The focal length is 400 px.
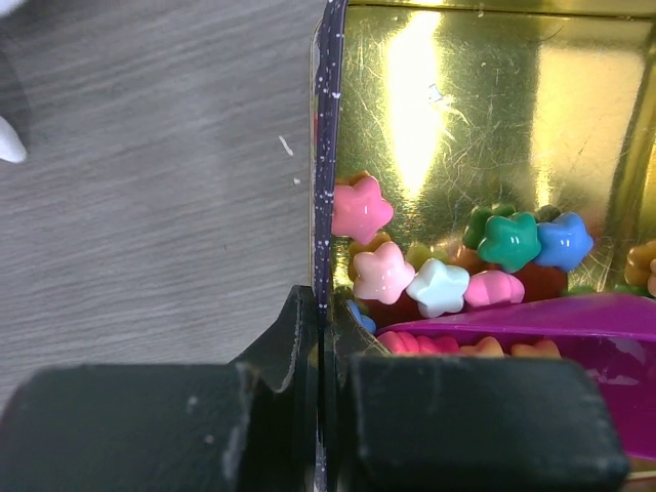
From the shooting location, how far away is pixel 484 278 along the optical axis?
0.174m

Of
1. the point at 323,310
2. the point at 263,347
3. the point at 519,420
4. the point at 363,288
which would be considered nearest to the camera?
the point at 519,420

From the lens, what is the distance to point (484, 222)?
18.5cm

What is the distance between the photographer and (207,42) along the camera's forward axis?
19.3 cm

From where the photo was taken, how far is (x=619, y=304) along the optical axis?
0.150 meters

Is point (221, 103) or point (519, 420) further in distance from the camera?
point (221, 103)

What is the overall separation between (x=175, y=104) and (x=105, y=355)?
14.1 cm

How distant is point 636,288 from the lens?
0.606 feet

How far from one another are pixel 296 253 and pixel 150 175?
8.5 cm

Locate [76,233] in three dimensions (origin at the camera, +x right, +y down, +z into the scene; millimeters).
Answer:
(-134, -8, 212)

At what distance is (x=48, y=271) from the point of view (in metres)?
0.216

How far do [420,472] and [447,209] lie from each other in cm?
16.9

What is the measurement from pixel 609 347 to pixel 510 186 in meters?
0.078

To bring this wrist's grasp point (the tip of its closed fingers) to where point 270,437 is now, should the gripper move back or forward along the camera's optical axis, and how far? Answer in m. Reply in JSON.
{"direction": "back", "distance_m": 0.097}

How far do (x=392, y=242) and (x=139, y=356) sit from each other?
5.96 inches

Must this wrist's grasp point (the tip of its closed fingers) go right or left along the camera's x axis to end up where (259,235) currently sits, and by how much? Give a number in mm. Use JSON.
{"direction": "left", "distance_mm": 32}

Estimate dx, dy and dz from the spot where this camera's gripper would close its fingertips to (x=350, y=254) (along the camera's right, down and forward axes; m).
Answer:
(0.013, -0.015, 0.037)

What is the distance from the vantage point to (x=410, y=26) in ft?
0.580

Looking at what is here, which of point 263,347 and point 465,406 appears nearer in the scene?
point 465,406

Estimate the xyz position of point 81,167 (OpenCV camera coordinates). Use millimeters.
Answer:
(-128, -42, 206)

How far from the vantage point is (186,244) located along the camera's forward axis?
0.684 ft

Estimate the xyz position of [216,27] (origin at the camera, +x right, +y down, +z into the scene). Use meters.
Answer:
(-0.054, -0.106, 0.191)

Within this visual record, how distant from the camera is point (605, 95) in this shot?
179 millimetres

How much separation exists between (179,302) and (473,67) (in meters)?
0.185

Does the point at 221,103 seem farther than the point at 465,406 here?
Yes

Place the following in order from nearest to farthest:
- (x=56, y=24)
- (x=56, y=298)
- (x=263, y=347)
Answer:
(x=263, y=347), (x=56, y=24), (x=56, y=298)

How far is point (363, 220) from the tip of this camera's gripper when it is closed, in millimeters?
40
